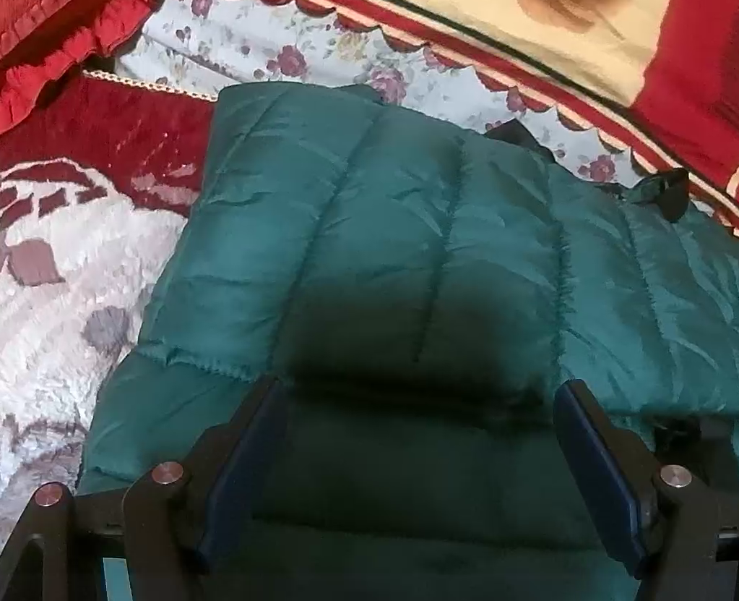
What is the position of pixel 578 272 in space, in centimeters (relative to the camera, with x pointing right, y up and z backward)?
(8.6, 1.1, -17.0)

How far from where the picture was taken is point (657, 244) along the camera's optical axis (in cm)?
19.8

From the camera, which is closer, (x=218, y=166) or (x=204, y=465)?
(x=204, y=465)

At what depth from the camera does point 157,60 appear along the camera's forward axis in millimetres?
301

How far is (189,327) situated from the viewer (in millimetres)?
143

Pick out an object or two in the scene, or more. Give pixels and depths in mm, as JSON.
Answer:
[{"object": "dark green quilted puffer jacket", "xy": [425, 267], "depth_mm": 157}]

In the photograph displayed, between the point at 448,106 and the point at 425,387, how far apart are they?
0.785 ft

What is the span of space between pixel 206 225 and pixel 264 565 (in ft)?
0.391

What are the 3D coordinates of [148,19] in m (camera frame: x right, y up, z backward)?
(-0.190, 0.225, -0.282)

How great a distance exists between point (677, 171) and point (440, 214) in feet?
0.845

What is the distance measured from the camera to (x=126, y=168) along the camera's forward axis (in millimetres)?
260

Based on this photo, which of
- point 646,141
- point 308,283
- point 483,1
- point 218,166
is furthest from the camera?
point 646,141

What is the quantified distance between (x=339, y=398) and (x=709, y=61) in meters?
0.392

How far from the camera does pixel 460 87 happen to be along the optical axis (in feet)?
0.969

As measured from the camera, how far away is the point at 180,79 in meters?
0.310

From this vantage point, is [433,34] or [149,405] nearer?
[149,405]

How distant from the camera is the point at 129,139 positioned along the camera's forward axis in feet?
0.906

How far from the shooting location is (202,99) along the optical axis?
304mm
